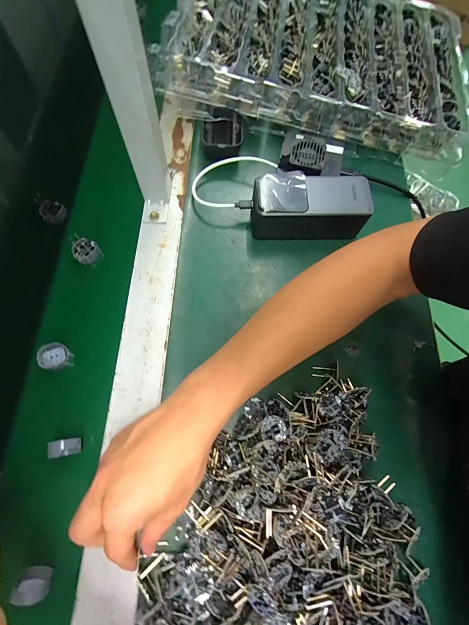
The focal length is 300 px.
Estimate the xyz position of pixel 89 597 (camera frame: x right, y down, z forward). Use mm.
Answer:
(-120, 236, 244)

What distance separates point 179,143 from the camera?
403 mm

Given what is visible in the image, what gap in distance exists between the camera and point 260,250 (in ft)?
1.178

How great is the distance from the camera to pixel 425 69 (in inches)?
15.79

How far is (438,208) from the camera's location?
95.7cm

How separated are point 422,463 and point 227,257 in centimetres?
29.4

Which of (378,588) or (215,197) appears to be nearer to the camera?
(378,588)

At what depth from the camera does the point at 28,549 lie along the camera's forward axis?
10.33 inches

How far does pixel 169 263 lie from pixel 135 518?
245 millimetres

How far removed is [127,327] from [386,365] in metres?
0.282

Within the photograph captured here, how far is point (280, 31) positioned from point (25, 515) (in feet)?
2.091

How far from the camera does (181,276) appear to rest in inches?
13.28

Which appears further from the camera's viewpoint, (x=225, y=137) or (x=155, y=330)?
(x=225, y=137)

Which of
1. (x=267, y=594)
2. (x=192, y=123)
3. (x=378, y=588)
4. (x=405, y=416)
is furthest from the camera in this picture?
(x=192, y=123)

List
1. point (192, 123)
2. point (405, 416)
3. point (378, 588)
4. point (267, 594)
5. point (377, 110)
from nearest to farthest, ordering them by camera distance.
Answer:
point (267, 594), point (378, 588), point (405, 416), point (377, 110), point (192, 123)

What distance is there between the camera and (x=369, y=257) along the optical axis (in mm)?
249

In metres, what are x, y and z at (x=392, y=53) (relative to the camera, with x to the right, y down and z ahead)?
(0.217, -0.357, 0.407)

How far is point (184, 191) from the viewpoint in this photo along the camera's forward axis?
0.377m

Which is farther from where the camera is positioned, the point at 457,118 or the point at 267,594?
the point at 457,118

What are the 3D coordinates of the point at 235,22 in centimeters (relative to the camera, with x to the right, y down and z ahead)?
(0.2, -38.0, 38.7)

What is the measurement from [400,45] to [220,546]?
25.34 inches

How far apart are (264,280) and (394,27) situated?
0.428 m

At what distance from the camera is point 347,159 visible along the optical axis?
1.305 ft
